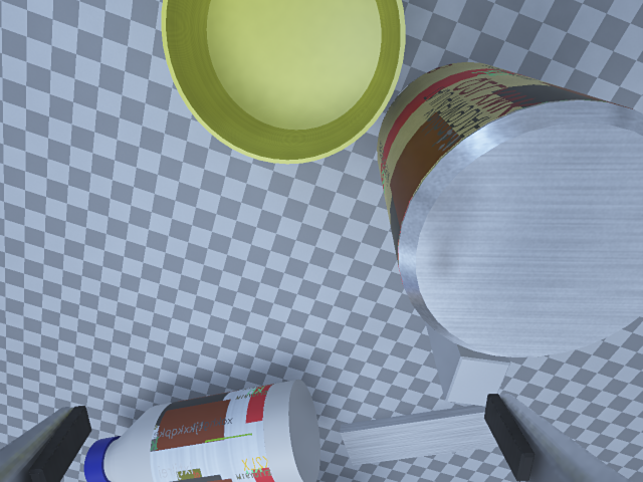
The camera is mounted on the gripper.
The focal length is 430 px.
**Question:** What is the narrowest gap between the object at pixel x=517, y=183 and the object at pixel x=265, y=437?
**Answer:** around 124 mm

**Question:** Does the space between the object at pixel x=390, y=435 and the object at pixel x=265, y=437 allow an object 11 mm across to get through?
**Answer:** yes

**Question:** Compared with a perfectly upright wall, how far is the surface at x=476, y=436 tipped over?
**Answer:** around 90°

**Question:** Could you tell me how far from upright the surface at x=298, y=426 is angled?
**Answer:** around 0°

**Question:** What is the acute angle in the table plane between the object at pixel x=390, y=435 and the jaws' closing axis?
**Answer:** around 15°

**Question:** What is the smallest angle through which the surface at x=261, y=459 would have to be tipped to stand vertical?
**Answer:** around 62°

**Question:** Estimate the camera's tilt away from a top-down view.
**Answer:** around 27°

